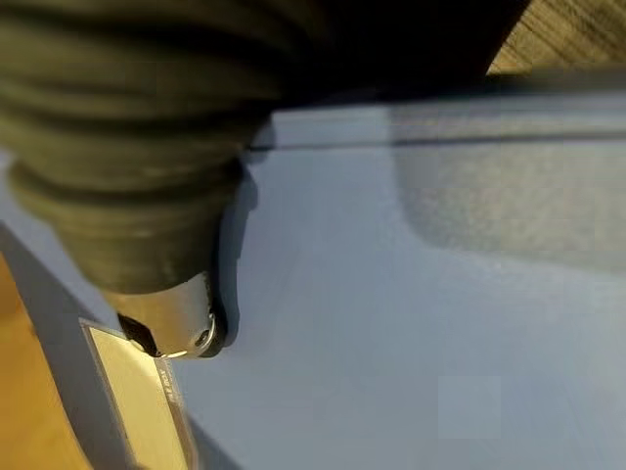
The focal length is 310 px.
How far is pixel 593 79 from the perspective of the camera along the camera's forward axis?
4.4 cm

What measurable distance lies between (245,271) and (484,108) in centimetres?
6.3

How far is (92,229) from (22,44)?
0.130ft

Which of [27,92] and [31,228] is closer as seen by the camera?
[27,92]

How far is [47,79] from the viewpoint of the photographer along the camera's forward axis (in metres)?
0.060

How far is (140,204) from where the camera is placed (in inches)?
2.78

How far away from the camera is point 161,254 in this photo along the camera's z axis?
6.1 cm

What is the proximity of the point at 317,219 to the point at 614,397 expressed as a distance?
0.050m

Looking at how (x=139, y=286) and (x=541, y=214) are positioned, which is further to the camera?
(x=139, y=286)

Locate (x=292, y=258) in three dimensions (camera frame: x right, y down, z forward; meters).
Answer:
(-0.001, 0.002, 0.071)

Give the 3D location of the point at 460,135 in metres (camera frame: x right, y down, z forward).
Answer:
(0.023, -0.016, 0.044)

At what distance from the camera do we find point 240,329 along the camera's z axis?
0.093 meters

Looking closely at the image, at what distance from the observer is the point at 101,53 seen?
56mm

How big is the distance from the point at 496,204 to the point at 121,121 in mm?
69

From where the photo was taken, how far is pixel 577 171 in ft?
0.134

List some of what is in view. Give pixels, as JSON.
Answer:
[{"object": "blue cover", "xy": [411, 324]}]

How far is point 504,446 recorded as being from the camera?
57 millimetres

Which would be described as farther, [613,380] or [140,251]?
[140,251]
